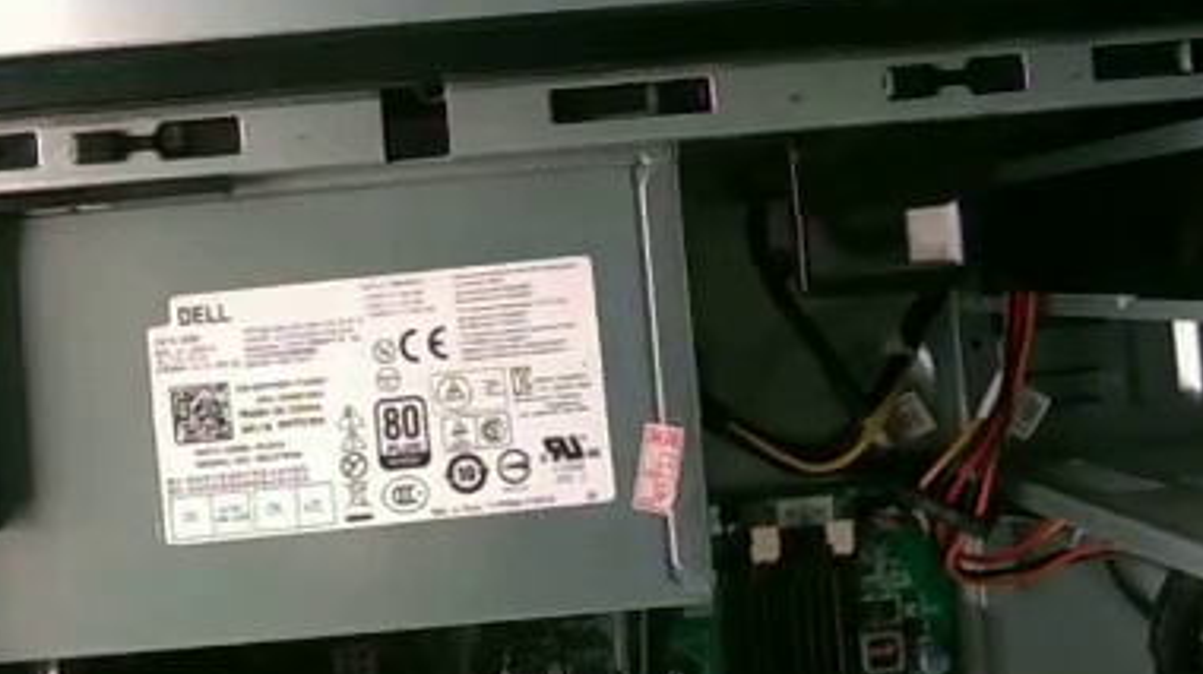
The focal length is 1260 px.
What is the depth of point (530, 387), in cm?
21.6
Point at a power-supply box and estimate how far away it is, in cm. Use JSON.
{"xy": [327, 409], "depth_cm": 21.5}
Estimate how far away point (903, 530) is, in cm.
35.0
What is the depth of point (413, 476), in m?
0.215
